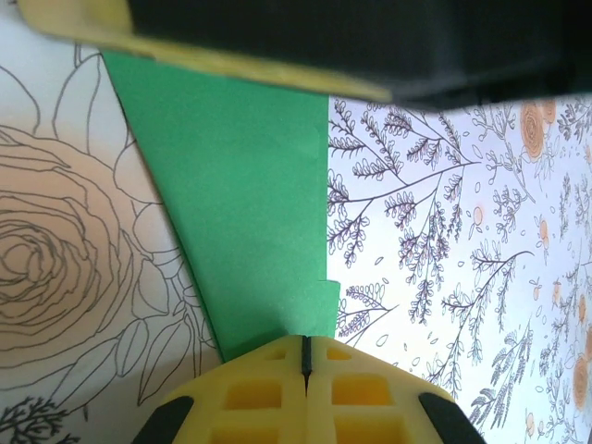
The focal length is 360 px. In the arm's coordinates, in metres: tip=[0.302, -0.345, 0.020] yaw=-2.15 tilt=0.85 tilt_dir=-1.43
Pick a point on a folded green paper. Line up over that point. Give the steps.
Folded green paper: at (250, 203)
Going straight down, the gripper lands at: (291, 349)
Error right in the image ≈ -0.014 m
Error up in the image ≈ 0.038 m
Image right, in the arm's axes = (cos(yaw), sin(yaw)) = (cos(-2.15), sin(-2.15)) = (-0.547, -0.837)
Image up, in the arm's axes = (-sin(yaw), cos(yaw)) = (0.837, -0.547)
Move = error right × image right + error up × image up = -0.014 × (-0.547, -0.837) + 0.038 × (0.837, -0.547) = (0.039, -0.009) m
New position = tip + move = (0.302, -0.345) + (0.039, -0.009) = (0.341, -0.354) m
Distance to move = √(0.039² + (-0.009)²) = 0.040 m
Lined up to begin with (within 0.02 m)? 0.040 ≥ 0.02, so no
